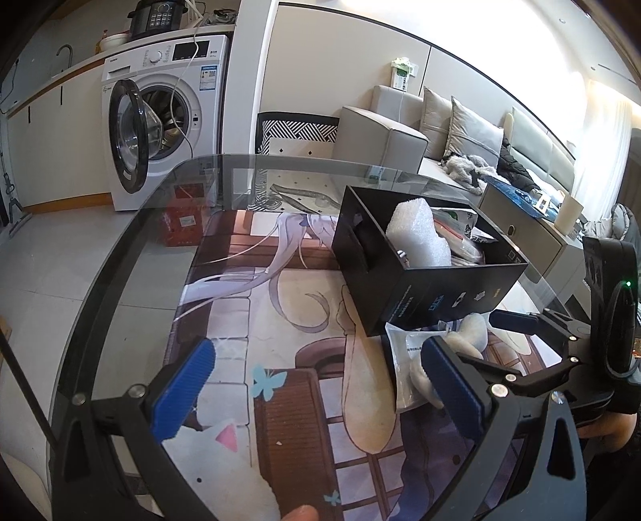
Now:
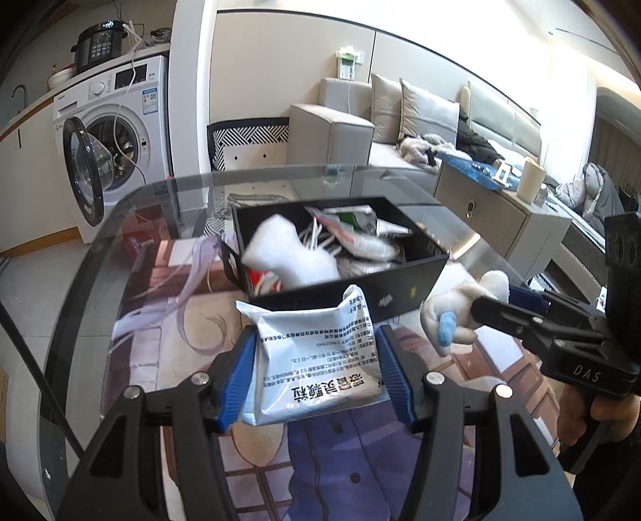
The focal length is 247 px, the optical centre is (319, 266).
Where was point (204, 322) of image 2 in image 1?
[304, 298]
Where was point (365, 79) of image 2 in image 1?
[416, 92]
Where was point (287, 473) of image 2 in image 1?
[399, 459]
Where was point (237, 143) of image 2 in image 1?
[285, 136]
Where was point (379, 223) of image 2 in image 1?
[473, 227]
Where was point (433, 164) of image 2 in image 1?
[476, 185]
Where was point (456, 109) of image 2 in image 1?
[501, 134]
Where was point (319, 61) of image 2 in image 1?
[374, 68]
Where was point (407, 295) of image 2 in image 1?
[492, 295]
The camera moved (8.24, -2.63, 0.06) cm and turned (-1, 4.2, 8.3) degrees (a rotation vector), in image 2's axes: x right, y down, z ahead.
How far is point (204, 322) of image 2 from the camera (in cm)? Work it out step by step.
Same point in image 1: (304, 298)
Lens distortion: too large to triangulate
Depth ~ 21.0 cm
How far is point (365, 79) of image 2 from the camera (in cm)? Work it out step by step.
Same point in image 1: (416, 92)
Lens distortion: too large to triangulate
Depth ~ 128.1 cm
